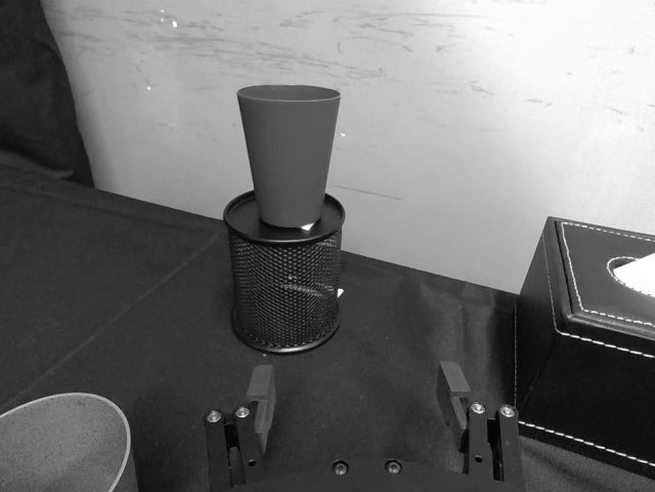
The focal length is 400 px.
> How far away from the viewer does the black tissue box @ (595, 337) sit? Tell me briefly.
The z-distance from the camera to the black tissue box @ (595, 337) is 200mm.
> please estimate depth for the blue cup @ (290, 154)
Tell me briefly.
The camera is separated from the blue cup @ (290, 154) by 233mm.
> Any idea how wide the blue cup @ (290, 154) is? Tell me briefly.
Measured across, the blue cup @ (290, 154) comes to 51mm.
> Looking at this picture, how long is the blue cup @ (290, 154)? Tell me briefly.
The maximum extent of the blue cup @ (290, 154) is roughly 97mm.
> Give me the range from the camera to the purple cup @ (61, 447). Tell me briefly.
The depth of the purple cup @ (61, 447) is 169mm.
